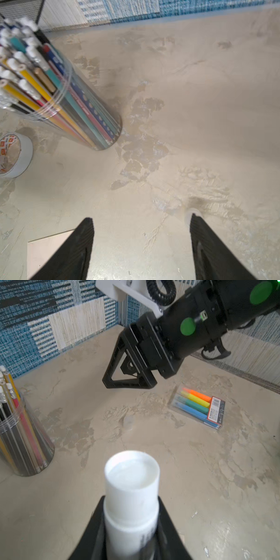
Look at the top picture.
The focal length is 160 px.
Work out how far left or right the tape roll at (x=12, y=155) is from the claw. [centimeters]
left by 29.2 cm
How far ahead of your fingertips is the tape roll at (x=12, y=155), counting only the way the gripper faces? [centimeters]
24.4 cm
